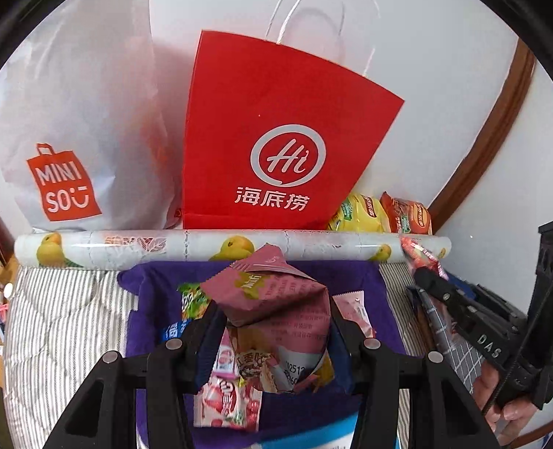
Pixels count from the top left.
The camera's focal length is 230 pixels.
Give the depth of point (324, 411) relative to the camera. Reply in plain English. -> The estimated depth of point (324, 411) from the camera is 7.2 in.
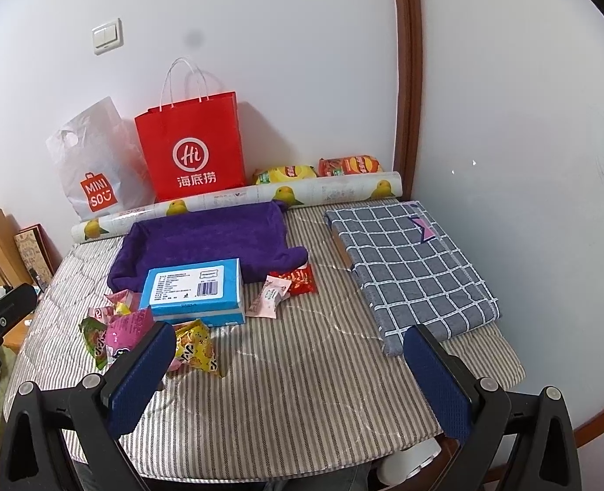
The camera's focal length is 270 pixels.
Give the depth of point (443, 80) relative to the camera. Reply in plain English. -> The estimated depth of point (443, 80) from the camera is 20.0 in.
